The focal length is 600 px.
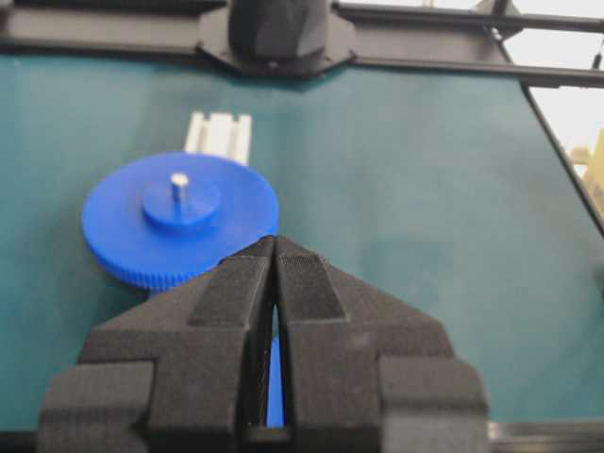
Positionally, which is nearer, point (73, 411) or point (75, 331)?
point (73, 411)

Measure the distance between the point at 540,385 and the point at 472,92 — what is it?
1.484 feet

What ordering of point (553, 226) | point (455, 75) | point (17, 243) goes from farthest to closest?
point (455, 75) > point (553, 226) > point (17, 243)

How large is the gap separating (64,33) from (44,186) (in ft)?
1.140

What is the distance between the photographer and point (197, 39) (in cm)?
81.7

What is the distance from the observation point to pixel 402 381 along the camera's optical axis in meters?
0.080

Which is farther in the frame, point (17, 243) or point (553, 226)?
point (553, 226)

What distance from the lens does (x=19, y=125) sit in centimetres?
65.7

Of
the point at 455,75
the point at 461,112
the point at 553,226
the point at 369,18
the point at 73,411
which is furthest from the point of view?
the point at 369,18

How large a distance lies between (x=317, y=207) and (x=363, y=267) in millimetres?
89

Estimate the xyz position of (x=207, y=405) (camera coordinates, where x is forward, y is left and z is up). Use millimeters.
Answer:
(87, 12, -27)

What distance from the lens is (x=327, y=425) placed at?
3.09 inches

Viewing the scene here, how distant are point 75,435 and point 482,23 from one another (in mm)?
985

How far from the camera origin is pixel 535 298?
50.6 centimetres

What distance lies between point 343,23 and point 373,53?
8.1cm

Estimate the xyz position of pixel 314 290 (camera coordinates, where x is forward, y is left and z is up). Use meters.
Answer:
(0.115, -0.005, -0.013)

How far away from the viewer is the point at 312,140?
67.1cm

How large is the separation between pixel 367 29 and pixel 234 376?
2.908 ft

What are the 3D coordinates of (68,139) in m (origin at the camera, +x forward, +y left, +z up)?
(0.642, 0.238, 0.089)

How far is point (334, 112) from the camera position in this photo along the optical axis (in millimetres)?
719

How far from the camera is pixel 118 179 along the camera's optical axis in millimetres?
510

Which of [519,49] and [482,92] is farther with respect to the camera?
[519,49]

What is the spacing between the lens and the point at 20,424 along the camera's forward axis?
38.8cm
